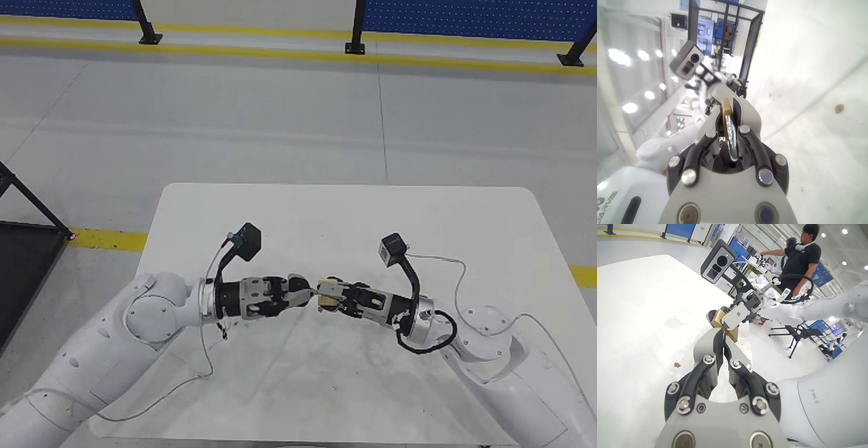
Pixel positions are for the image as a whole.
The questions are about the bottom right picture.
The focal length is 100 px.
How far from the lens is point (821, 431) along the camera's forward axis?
0.23m

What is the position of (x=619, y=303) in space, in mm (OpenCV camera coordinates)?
(-283, -82, 217)

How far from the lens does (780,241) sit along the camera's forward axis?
13.925 ft

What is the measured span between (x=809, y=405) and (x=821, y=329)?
21.853ft

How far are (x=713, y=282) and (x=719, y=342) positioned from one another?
0.15m

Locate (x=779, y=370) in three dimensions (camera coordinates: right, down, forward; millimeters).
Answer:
(802, 591, 1762)

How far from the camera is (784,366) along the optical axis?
6.385 feet

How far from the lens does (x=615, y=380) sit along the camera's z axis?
14.2cm

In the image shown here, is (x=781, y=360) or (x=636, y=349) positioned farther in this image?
(x=781, y=360)

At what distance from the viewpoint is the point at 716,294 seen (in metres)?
0.58

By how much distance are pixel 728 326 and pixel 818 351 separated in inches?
242.66

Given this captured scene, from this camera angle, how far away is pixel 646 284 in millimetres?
308

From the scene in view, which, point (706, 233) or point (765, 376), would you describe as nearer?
point (765, 376)

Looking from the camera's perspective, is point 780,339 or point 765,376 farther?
point 780,339

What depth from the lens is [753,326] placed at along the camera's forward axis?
2243mm

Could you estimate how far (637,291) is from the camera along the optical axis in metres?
0.27

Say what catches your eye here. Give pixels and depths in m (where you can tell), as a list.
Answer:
- small brown stain (677, 364): 0.223 m
- key (724, 334)

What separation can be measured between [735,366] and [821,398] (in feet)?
1.03
